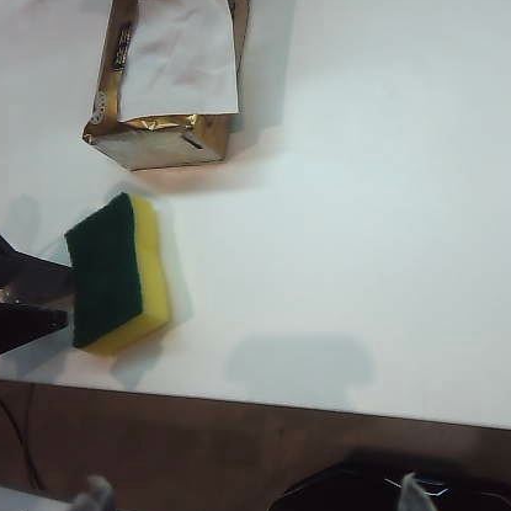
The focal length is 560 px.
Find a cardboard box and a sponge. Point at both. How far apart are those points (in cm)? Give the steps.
Cardboard box: pixel (174, 139), depth ~ 40.2 cm
Sponge: pixel (122, 305), depth ~ 39.7 cm
Offset in the image plane ~ 12.4 cm
Depth offset = 40.2 - 39.7 = 0.5 cm
Straight-line distance = sqrt(offset in the image plane**2 + depth offset**2) = sqrt(12.4**2 + 0.5**2) = 12.4 cm
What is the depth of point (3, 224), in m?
0.533
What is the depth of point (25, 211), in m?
0.524
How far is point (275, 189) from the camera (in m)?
0.399
